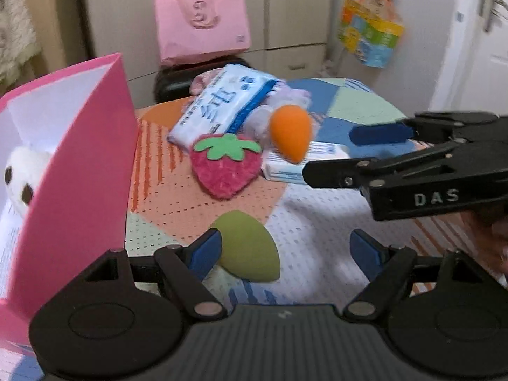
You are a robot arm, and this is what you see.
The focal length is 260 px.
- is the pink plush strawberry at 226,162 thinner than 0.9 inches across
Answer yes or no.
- no
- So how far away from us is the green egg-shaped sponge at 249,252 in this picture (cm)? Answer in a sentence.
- The green egg-shaped sponge at 249,252 sits 16 centimetres from the camera.
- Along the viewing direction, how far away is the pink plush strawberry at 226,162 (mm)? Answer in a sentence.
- The pink plush strawberry at 226,162 sits 214 millimetres from the camera.
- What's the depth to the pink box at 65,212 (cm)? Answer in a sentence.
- In camera coordinates, the pink box at 65,212 has a depth of 10 centimetres.
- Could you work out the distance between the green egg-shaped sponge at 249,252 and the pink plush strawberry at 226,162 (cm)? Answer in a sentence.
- distance from the green egg-shaped sponge at 249,252 to the pink plush strawberry at 226,162 is roughly 8 centimetres
